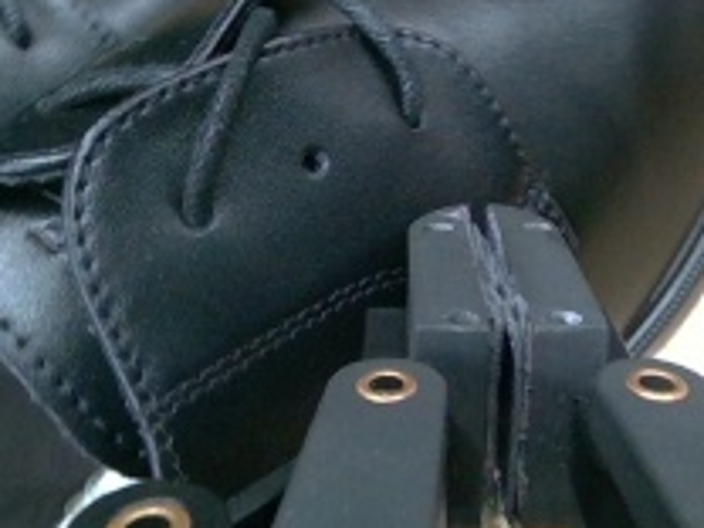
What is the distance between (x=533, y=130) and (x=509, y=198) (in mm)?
11

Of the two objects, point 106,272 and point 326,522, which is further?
point 106,272

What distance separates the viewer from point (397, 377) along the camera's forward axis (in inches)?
2.88

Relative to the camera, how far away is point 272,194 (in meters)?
0.090

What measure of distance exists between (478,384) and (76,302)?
45 mm

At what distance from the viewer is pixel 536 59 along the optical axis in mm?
109

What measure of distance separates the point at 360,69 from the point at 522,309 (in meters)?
0.038

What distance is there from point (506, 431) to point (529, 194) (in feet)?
0.138

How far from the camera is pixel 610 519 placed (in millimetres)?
70

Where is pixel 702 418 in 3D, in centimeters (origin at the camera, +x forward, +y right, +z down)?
(6.5, 3.2, 1.4)

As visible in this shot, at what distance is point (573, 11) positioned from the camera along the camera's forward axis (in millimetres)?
115

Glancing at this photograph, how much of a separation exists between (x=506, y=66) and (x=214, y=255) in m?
0.051

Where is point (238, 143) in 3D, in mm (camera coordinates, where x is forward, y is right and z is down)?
(89, -13, -14)

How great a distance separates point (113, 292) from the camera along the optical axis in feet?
0.271

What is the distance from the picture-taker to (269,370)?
8.9 cm

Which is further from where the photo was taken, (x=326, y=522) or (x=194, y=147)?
(x=194, y=147)

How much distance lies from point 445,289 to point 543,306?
0.011 metres

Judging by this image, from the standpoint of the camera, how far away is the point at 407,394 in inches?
2.79

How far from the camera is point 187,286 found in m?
0.086

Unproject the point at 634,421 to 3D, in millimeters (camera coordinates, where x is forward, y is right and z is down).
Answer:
(65, 26, 14)

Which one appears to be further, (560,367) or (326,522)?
(560,367)
